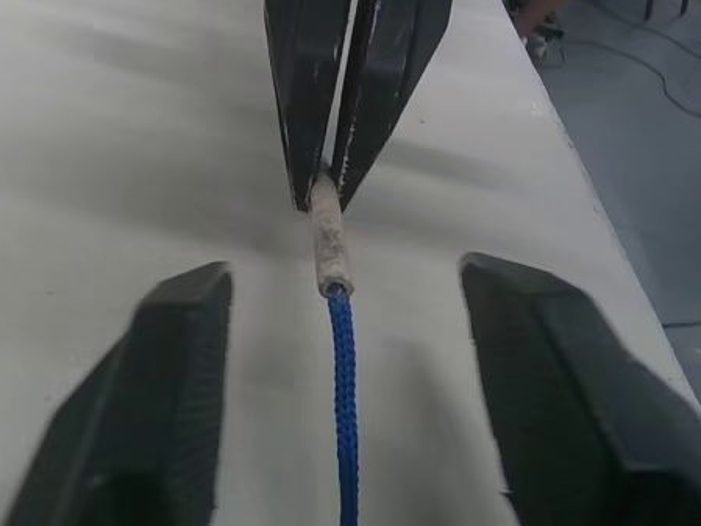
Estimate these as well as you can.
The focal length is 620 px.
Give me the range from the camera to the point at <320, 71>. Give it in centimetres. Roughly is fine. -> approx. 11 centimetres
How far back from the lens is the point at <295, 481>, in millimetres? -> approx. 94 millimetres
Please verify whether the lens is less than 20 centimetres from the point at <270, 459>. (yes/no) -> yes
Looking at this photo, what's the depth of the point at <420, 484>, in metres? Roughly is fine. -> approx. 0.10 metres
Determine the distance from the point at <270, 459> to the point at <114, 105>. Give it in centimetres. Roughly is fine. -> approx. 9 centimetres
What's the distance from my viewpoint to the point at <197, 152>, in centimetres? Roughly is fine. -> approx. 14 centimetres
